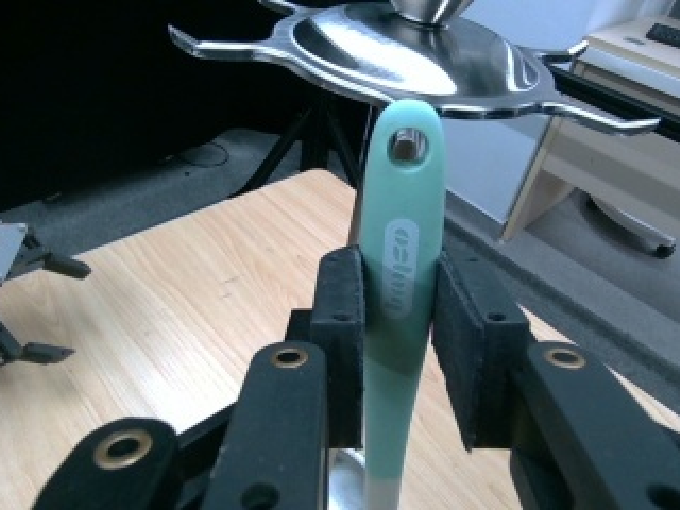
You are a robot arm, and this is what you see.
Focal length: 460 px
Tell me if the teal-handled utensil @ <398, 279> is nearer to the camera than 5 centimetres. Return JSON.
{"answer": false}

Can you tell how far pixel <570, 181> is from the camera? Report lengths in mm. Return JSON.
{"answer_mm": 1467}

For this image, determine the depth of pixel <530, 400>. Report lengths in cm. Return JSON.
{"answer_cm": 6.7}

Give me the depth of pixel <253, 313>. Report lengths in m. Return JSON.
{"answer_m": 0.556}

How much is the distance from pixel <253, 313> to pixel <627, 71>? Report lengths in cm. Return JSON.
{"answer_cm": 121.5}

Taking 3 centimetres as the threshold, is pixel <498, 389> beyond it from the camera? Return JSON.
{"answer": true}

